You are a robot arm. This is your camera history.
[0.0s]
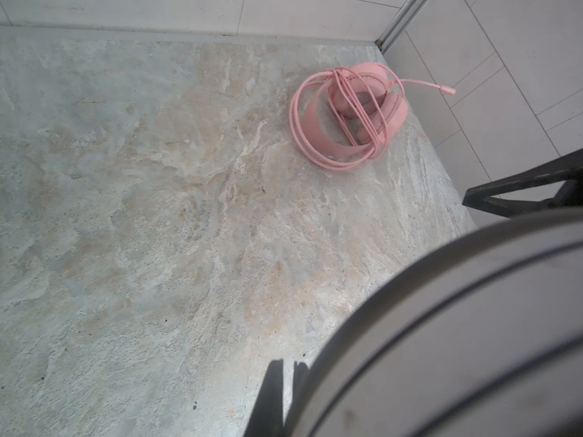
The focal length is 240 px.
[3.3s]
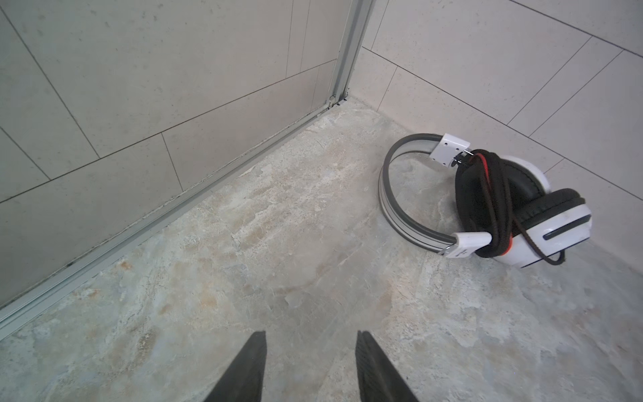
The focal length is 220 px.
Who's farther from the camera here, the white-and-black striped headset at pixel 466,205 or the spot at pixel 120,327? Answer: The white-and-black striped headset at pixel 466,205.
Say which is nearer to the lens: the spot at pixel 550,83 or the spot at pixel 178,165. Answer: The spot at pixel 178,165.
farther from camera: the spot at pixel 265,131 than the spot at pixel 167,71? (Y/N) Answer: Y.
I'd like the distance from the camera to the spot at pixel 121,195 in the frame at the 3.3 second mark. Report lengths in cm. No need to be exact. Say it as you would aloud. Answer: Twenty-four centimetres.
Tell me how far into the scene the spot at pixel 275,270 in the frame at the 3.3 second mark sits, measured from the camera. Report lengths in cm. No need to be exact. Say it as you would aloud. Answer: Twenty-three centimetres.
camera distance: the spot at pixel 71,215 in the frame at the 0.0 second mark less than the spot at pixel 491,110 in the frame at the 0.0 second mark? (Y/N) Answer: Y.
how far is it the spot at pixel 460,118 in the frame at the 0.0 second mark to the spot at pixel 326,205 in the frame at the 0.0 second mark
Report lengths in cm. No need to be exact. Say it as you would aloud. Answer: Forty-nine centimetres.
